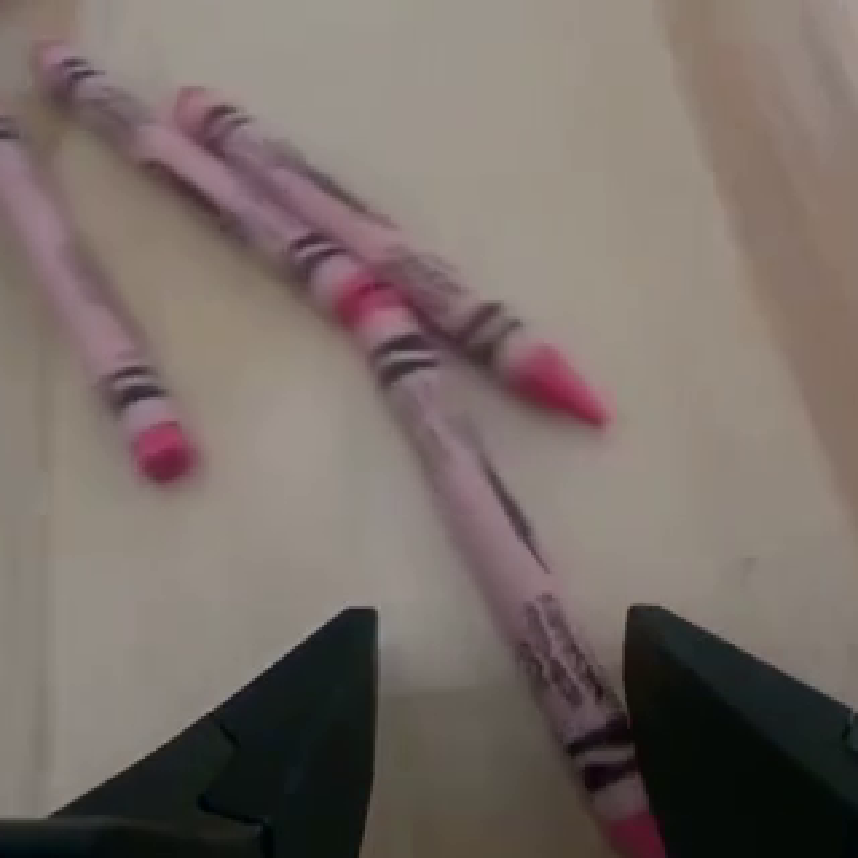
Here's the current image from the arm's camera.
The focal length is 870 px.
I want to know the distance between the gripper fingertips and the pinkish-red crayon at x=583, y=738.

1.5 centimeters

